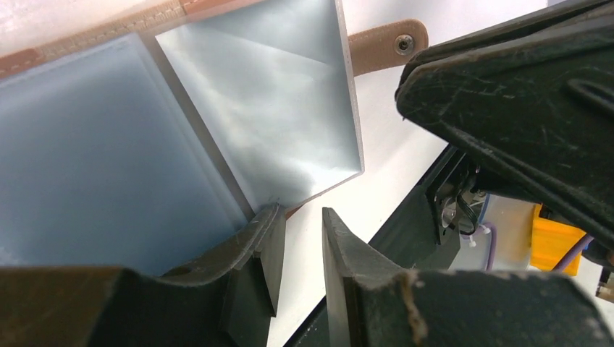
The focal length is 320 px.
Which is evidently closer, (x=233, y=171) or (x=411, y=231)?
(x=233, y=171)

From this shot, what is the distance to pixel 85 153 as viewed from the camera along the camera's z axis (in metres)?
0.10

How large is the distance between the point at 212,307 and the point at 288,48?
0.10 m

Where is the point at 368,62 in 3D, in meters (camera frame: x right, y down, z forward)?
(0.025, -0.049, 0.135)

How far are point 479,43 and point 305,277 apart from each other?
0.15 m

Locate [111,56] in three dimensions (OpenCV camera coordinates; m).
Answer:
(-0.061, -0.037, 0.095)

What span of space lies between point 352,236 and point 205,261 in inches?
1.79

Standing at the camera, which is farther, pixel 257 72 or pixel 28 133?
pixel 257 72

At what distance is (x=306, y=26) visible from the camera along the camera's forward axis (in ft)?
0.41

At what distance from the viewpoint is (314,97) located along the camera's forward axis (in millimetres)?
138

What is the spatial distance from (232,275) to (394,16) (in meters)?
0.18

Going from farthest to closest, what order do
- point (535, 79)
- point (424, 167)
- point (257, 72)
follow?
point (424, 167)
point (257, 72)
point (535, 79)

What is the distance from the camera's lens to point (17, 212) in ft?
0.29

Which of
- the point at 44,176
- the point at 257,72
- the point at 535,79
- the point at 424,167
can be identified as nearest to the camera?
the point at 535,79

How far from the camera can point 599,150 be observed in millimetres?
68

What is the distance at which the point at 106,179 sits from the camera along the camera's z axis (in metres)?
0.10

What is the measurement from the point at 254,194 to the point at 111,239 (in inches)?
2.29

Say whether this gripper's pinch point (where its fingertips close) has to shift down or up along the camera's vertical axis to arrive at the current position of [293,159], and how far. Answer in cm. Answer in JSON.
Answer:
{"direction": "up", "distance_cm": 2.5}

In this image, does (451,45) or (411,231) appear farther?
(411,231)

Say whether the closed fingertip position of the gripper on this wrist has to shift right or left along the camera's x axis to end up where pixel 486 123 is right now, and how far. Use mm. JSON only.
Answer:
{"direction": "right", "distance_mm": 46}

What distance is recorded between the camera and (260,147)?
0.14 meters

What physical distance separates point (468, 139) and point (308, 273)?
0.433ft

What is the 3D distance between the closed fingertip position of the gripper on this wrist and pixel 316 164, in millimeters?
24

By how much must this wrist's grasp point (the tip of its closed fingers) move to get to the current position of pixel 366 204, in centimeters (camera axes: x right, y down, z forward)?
(4.1, 0.2, 6.1)

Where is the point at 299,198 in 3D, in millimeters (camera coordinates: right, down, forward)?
(-6, 11, 159)

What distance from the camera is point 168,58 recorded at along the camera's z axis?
0.343ft

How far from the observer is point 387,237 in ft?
0.78
